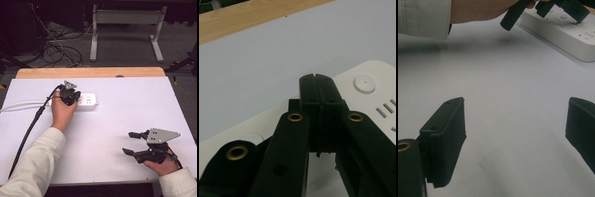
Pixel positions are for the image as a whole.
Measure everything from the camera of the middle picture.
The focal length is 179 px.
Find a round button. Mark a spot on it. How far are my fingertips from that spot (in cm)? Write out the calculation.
Where the fingertips would meet: at (317, 101), depth ≈ 11.2 cm
Round button: at (365, 84), depth ≈ 12.4 cm
Ahead = object depth − fingertip depth = 12.4 − 11.2 = 1.2 cm
Right of the fingertips ≈ 3.4 cm
Down from the fingertips ≈ -1.2 cm
Distance = √(ahead² + right² + down²) = √(1.2² + 3.4² + (-1.2)²) = 3.8 cm
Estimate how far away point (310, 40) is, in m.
0.202
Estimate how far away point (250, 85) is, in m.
0.165
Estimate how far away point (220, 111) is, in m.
0.149
